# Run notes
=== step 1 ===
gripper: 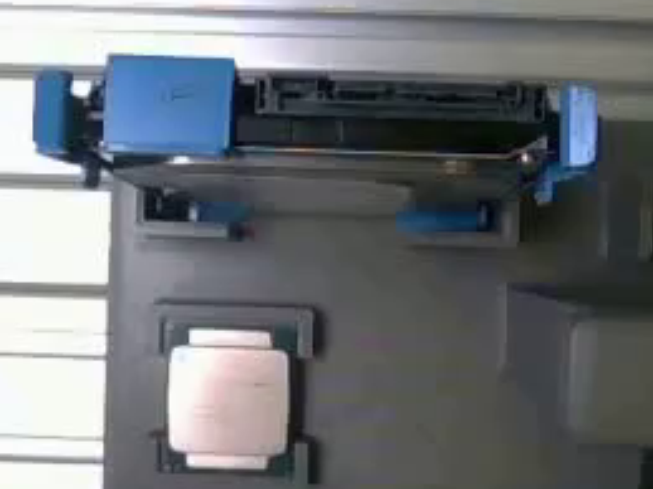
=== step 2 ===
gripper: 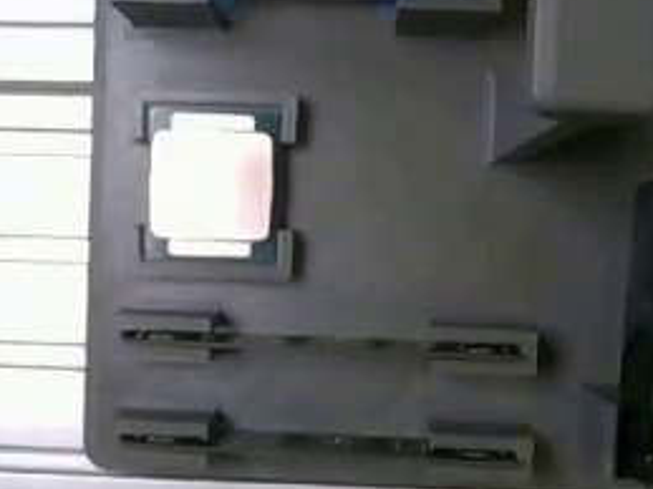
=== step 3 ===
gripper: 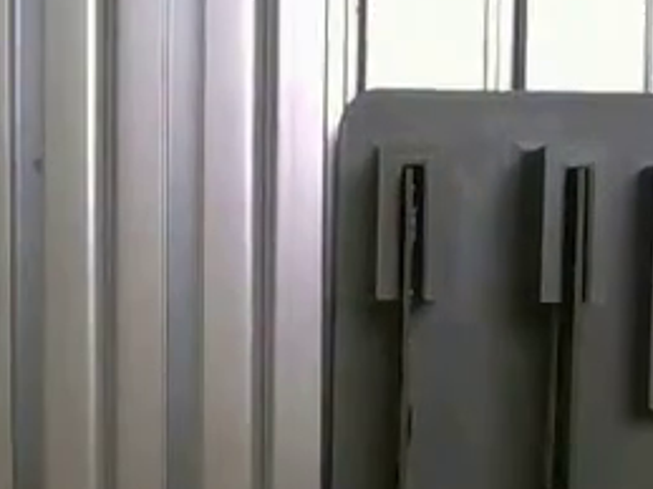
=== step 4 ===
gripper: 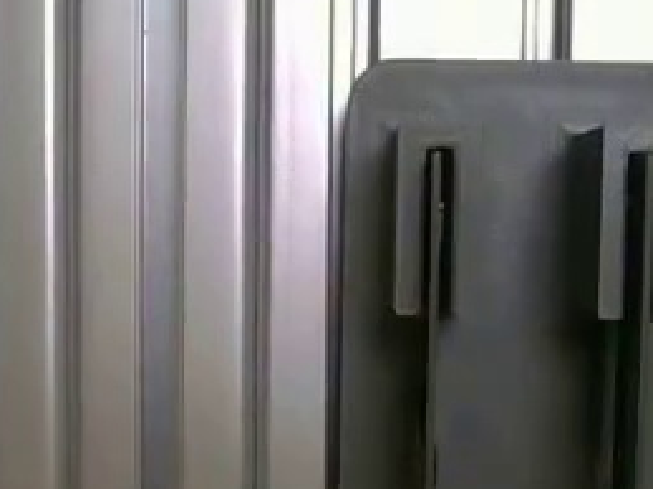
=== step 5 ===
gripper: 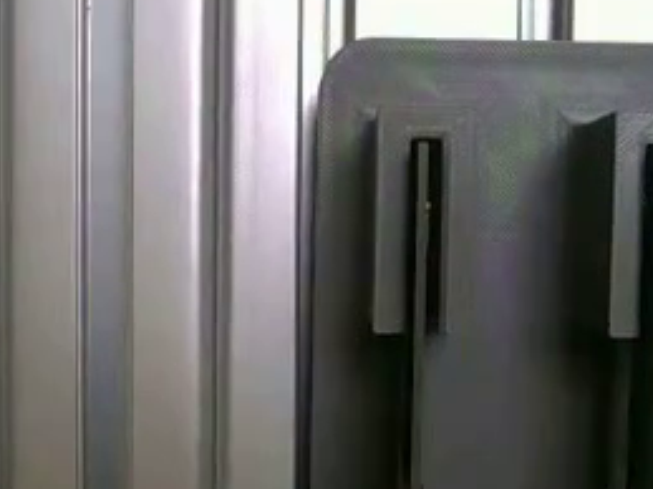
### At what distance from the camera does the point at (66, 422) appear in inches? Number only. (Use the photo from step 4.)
8.2

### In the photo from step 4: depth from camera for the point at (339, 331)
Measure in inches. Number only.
8.1

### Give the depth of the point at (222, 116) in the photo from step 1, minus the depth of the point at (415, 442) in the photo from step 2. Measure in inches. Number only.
-5.8

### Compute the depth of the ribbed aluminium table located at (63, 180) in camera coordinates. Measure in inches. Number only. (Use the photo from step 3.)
9.8

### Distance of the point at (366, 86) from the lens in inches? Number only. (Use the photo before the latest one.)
8.0

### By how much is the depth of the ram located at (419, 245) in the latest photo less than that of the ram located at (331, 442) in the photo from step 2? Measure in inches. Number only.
8.0

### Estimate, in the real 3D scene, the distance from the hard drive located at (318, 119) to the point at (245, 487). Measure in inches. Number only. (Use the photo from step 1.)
7.4

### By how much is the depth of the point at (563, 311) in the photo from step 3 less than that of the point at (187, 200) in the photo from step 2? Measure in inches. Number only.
4.6

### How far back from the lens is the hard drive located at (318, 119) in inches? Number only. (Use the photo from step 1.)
8.2

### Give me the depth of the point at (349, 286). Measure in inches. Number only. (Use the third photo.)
9.6

